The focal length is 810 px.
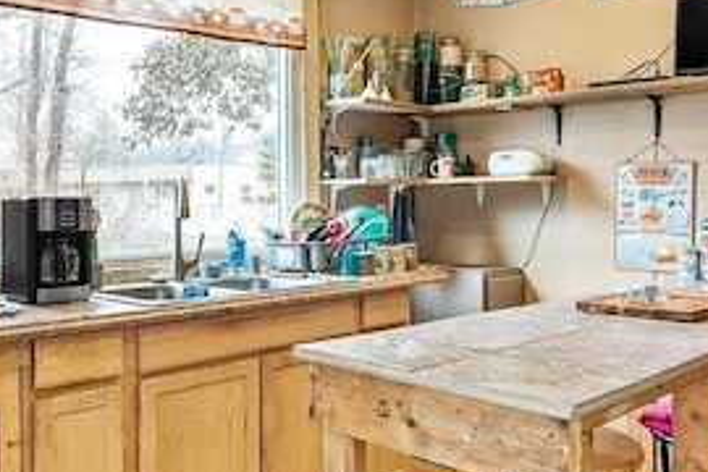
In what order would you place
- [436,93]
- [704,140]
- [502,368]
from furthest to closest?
[436,93] > [704,140] > [502,368]

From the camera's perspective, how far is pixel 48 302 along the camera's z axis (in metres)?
2.38

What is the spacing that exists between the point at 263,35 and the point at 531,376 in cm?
231

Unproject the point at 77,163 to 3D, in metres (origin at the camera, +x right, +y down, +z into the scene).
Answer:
(-1.02, -0.27, 2.89)

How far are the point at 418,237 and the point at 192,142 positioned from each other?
1.39 m

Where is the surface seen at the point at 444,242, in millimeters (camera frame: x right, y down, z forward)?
(448, 25, 4112)

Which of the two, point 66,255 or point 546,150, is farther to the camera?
point 546,150

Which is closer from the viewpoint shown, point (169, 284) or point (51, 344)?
point (51, 344)

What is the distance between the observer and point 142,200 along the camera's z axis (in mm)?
3107

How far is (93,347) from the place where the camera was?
2262 mm

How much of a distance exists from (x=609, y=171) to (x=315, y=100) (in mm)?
1317

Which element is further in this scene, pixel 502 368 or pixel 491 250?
pixel 491 250

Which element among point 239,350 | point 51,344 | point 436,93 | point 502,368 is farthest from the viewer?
point 436,93

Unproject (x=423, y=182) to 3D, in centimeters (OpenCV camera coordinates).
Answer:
(31, -26, 375)

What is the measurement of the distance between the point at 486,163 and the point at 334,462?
251cm

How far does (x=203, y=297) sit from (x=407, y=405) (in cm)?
126

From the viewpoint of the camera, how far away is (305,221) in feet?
11.3

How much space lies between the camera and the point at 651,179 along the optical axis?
336cm

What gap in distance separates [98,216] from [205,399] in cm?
84

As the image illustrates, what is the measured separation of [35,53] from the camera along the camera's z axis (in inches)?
109

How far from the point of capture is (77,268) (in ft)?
8.08

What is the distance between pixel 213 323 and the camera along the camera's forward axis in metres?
2.57

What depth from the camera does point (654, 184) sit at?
132 inches
